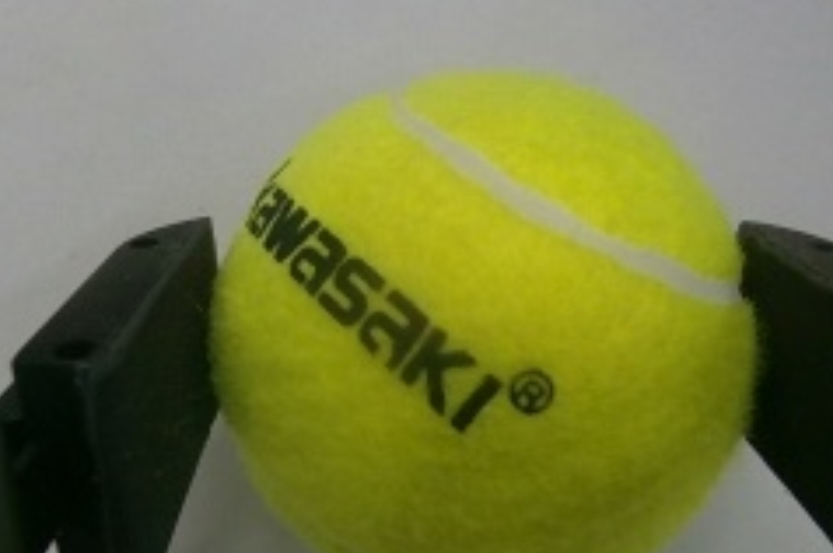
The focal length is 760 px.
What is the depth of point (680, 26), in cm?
17.1
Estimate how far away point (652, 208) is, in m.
0.09
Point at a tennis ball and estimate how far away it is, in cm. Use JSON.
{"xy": [481, 313], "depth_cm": 8.0}
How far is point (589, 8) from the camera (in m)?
0.17
